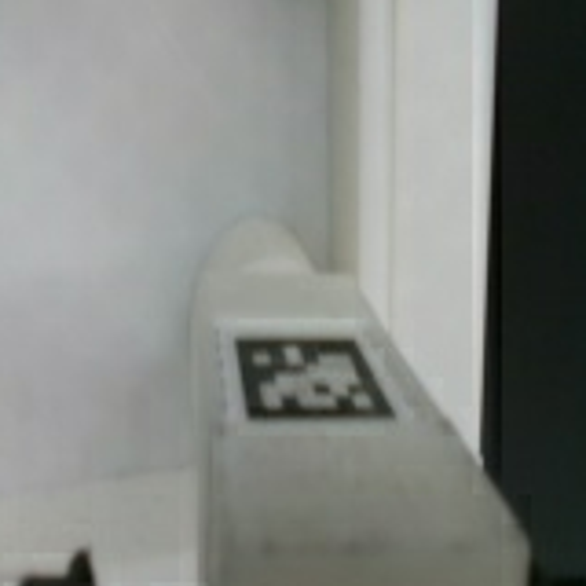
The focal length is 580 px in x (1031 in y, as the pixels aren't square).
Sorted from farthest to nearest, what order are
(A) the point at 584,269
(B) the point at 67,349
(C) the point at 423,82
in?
(A) the point at 584,269
(B) the point at 67,349
(C) the point at 423,82

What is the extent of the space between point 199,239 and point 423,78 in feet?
0.186

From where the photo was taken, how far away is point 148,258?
0.139 m

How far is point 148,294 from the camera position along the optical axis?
14.1 cm

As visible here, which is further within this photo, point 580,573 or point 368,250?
point 580,573

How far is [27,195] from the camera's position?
13.2cm

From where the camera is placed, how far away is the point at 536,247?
6.20 inches

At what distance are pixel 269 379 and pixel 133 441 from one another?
73 mm

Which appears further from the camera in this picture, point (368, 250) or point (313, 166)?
point (313, 166)

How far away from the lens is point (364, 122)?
117 mm

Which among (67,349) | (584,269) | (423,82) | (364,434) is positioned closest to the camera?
(364,434)

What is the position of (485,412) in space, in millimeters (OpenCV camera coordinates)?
(53, 19, 162)

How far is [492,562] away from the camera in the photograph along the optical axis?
61mm

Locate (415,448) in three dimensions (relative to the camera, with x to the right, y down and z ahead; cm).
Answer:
(1.5, 1.1, 7.2)

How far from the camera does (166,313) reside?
0.466ft

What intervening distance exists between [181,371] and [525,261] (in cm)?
9.3

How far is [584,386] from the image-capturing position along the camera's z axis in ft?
0.546

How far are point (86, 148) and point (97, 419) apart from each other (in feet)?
0.124

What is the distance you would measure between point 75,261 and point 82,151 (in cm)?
1.5

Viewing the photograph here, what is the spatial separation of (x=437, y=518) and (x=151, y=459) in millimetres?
99

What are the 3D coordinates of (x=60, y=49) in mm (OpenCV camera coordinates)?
(-52, -31, 129)

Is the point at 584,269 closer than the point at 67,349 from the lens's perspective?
No

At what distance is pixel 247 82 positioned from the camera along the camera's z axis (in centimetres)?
13.7
